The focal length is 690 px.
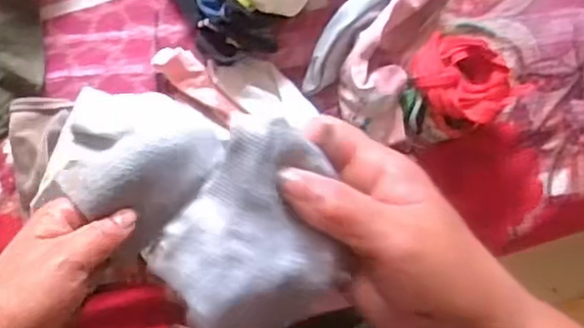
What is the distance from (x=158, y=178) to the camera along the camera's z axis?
1.220 feet

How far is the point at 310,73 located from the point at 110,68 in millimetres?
200

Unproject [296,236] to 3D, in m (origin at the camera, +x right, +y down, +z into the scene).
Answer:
(0.001, 0.029, 0.277)

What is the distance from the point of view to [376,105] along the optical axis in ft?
2.353

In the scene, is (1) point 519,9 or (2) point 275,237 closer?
(2) point 275,237

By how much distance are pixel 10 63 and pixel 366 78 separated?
350 mm

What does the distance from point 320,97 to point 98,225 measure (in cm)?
42.2

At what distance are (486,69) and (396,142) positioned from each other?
0.111 metres

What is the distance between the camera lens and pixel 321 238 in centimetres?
27.9

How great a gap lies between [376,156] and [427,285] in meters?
0.059

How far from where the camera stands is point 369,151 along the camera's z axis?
0.993ft

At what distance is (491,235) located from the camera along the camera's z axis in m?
0.818

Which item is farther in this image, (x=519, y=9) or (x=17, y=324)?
(x=519, y=9)

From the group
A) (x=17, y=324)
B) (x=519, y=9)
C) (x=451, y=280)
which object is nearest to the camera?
(x=451, y=280)

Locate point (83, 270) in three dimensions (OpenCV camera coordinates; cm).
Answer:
(-10.4, 5.3, 33.3)

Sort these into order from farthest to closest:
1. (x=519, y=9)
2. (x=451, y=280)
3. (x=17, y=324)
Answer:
1. (x=519, y=9)
2. (x=17, y=324)
3. (x=451, y=280)

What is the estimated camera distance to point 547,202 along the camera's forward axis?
32.44 inches

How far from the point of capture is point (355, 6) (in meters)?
0.720

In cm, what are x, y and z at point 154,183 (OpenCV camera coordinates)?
(-7.5, 1.1, 37.1)

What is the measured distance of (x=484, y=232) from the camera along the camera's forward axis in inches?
32.07

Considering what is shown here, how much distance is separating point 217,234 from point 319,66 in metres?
0.454

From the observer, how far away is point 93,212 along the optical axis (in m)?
0.354
